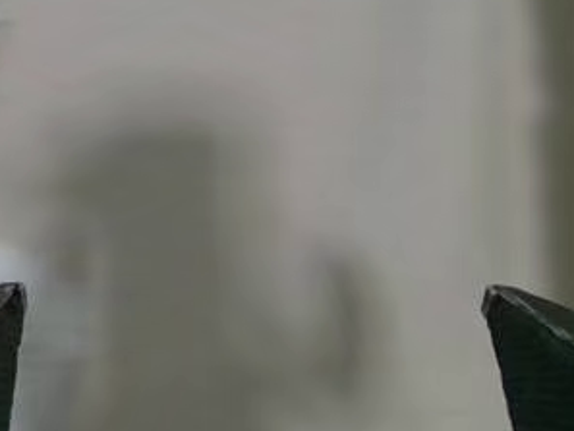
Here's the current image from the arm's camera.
- Work out how far the surface at (387, 335) is from the camera's viewpoint. In centimeters, please.
- The camera is 24.1 centimetres from the surface at (387, 335).
- How far away from the viewer does the surface at (217, 308) sit, in centimeters?
- It's about 23.5 centimetres away.
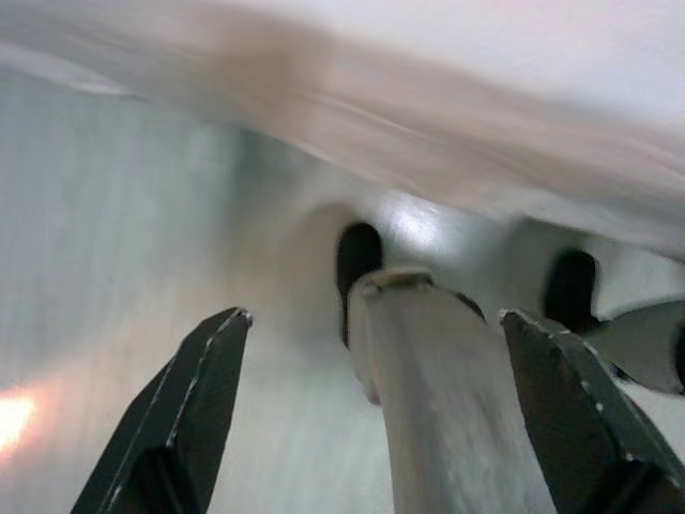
- Work out how far the surface at (292, 390) is from the camera's viewpoint. In centimeters, please.
- The camera is 66.4 centimetres from the surface at (292, 390).
- How far away from the viewer does the surface at (268, 459) sit, in centimeters?
- It's about 67.6 centimetres away.
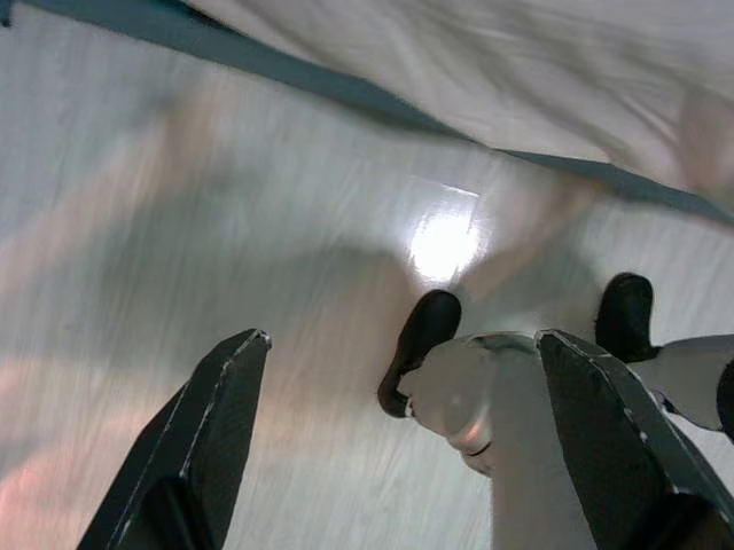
- Work out how far the surface at (397, 240) is from the camera's viewpoint. In centimeters, please.
- The camera is 65.3 centimetres from the surface at (397, 240).
- How far away from the viewer does the floor located at (228, 287) sit, in centimeters?
- It's about 65.5 centimetres away.
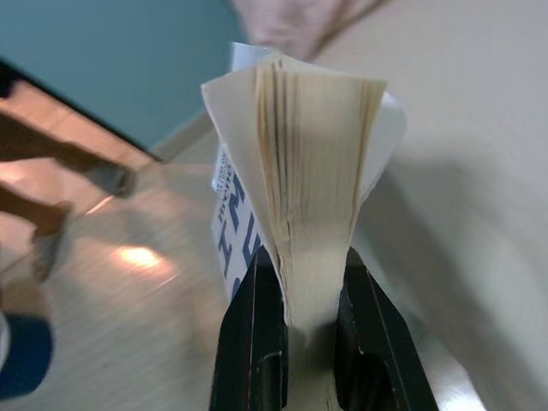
- Work out how far the surface at (505, 360) is from the camera's viewpoint. In centimeters, please.
- The camera is 24.4 centimetres from the surface at (505, 360).
- How far away from the viewer does the surface at (173, 342) sit, in centimeters?
- It's about 88.0 centimetres away.
